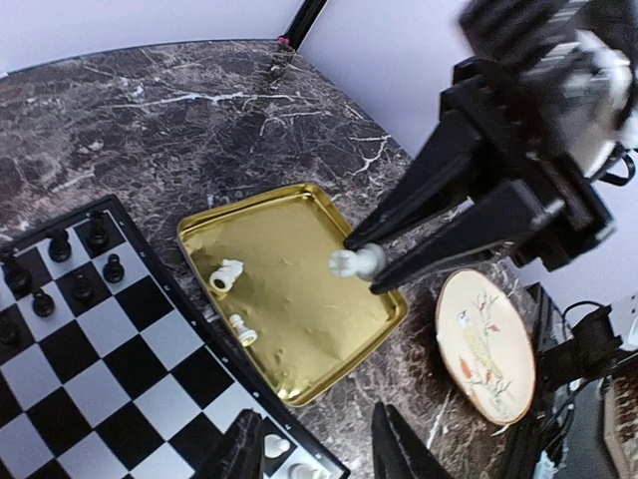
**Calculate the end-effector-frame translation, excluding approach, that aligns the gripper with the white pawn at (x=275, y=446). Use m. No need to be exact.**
Left 0.03 metres, down 0.11 metres.

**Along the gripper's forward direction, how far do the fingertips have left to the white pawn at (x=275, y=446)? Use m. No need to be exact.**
Approx. 0.06 metres.

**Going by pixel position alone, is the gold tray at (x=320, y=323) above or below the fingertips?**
Above.

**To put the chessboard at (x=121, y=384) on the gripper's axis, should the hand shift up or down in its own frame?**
Down.

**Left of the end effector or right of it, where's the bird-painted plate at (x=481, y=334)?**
Right.

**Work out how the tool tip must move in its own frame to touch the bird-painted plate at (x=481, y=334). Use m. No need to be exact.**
Right 0.21 metres, down 0.17 metres, forward 0.24 metres.

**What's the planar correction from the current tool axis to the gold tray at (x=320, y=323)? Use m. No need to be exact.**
Right 0.01 metres, down 0.10 metres.

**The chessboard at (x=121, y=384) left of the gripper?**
Yes.

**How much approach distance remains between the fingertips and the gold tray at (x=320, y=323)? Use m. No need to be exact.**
Approx. 0.17 metres.

